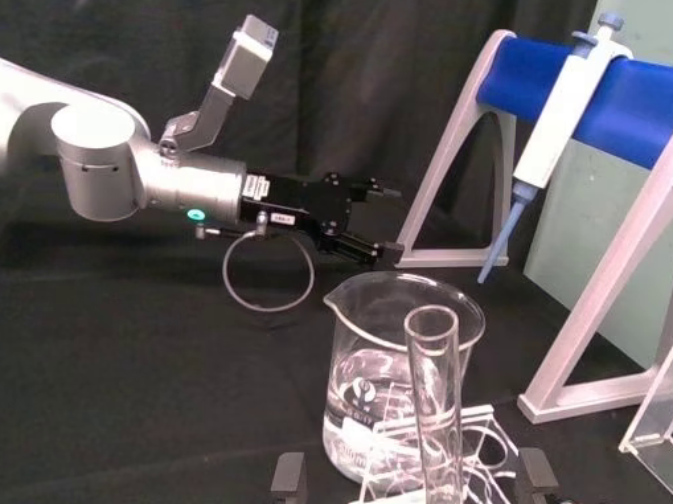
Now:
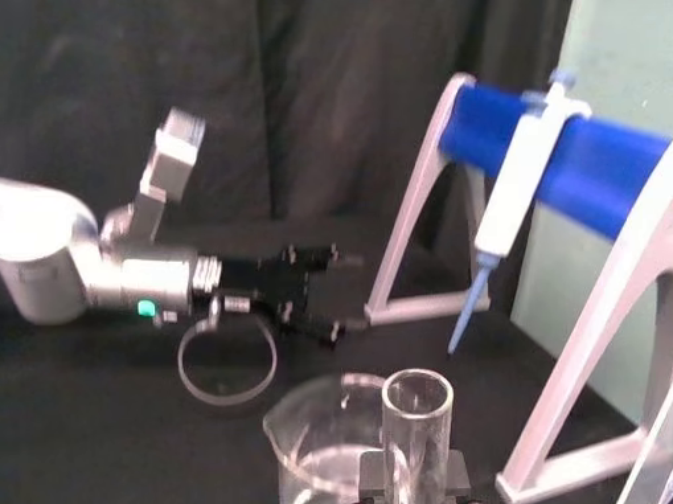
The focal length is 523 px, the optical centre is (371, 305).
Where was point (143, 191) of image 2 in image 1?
[213, 90]
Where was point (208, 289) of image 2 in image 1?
[257, 200]
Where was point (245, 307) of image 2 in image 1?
[290, 222]
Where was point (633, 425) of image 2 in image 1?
[644, 368]
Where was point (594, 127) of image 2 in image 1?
[637, 67]
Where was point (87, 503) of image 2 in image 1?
[136, 386]
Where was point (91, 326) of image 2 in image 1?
[133, 245]
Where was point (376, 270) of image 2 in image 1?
[398, 225]
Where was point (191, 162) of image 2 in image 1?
[266, 62]
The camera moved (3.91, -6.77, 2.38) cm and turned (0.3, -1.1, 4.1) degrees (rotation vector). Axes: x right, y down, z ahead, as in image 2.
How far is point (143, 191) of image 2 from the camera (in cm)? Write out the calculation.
Match in image 1: (213, 90)
Lens distortion: small
Without the rotation = (213, 90) rotated by (-0.3, 1.1, -4.1) degrees = (209, 106)
Disparity in y = 106 - 191 = -85 px
Pixels from centre = 106 - 305 = -199 px
Depth = (focal length * move down - pixels from centre * move ahead) / disparity = (523 * (-6.77) - (-199) * 2.38) / (-85) = (-3540.71 - (-473.62)) / (-85) = -3067.09 / (-85) = 36.1 cm
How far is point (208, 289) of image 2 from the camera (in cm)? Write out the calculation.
Match in image 1: (257, 200)
Lens distortion: small
Without the rotation = (257, 200) rotated by (-0.3, 1.1, -4.1) degrees = (261, 211)
Disparity in y = 211 - 289 = -78 px
Pixels from centre = 211 - 305 = -94 px
Depth = (focal length * move down - pixels from centre * move ahead) / disparity = (523 * (-6.77) - (-94) * 2.38) / (-78) = (-3540.71 - (-223.72)) / (-78) = -3316.99 / (-78) = 42.5 cm
